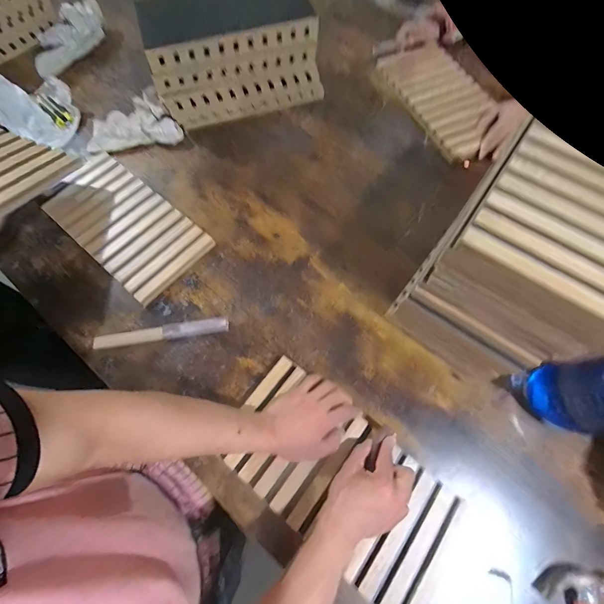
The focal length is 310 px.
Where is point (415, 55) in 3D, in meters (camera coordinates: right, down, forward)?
(0.313, -0.682, 0.848)

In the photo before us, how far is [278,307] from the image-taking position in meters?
0.59

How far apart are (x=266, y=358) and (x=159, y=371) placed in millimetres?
193

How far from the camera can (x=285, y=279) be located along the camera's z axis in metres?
0.62

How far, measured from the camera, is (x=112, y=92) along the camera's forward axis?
0.81 m

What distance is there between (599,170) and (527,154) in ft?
0.28

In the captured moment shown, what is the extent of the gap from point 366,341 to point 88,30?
116.8 cm

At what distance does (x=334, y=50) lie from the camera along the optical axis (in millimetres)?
854

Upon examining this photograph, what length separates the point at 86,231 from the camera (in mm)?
637

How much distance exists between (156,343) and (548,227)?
0.60m

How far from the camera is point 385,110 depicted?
0.78 m

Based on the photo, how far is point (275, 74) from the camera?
2.360ft

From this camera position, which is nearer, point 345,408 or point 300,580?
point 300,580

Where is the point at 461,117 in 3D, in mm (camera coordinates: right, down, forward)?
(388, -449, 745)

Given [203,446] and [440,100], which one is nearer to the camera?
[203,446]

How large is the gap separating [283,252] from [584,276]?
18.38 inches

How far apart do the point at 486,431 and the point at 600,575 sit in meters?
0.22

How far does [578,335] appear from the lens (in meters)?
0.33

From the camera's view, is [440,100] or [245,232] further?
[440,100]

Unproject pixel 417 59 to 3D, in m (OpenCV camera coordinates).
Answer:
(0.316, -0.665, 0.842)

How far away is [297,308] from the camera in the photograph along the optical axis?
593mm

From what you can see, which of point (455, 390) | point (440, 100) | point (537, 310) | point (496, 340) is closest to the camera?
point (537, 310)

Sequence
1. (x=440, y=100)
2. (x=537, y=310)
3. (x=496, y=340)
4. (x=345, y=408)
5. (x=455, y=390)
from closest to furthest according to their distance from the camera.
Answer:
(x=537, y=310) < (x=496, y=340) < (x=345, y=408) < (x=455, y=390) < (x=440, y=100)
